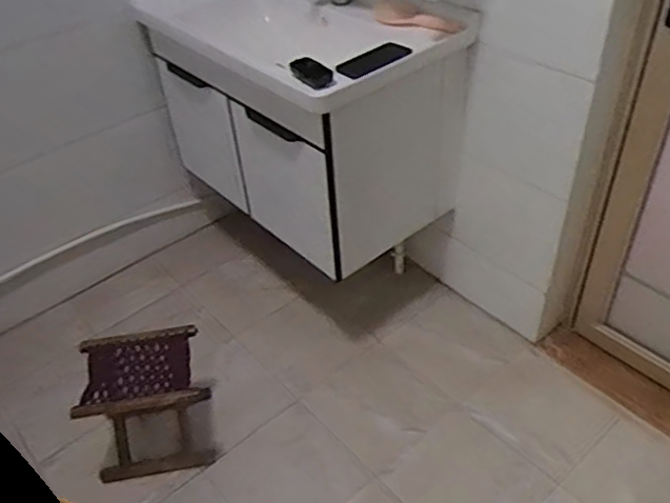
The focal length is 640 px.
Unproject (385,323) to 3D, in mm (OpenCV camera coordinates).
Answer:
(135, 193, 1700)

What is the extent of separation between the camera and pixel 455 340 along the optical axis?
1.65m

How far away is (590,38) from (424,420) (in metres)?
0.92

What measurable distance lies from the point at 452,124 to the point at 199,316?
840mm

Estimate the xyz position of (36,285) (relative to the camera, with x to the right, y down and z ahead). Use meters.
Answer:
(-0.809, 0.093, 1.721)

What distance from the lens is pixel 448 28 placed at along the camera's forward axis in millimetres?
1317

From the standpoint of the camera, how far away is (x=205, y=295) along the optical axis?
5.856ft

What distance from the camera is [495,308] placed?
1.67 meters

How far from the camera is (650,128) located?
125.6cm

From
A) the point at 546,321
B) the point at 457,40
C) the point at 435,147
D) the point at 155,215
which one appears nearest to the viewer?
the point at 457,40

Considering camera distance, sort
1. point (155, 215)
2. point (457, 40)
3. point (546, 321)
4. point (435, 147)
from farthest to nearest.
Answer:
point (155, 215) → point (546, 321) → point (435, 147) → point (457, 40)

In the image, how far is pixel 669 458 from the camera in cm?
136.5

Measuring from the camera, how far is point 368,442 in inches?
57.25

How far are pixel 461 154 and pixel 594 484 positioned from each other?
0.78 metres

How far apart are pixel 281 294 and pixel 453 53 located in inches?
32.22

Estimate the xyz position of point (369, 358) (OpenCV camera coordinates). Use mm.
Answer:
(89, 274, 1629)

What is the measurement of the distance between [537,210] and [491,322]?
1.038 ft

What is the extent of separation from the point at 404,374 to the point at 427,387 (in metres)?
0.07

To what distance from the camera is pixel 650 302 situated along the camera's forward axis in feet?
4.93

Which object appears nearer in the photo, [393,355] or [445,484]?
[445,484]

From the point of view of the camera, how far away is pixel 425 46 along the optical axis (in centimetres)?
124.9

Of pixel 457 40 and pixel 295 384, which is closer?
pixel 457 40
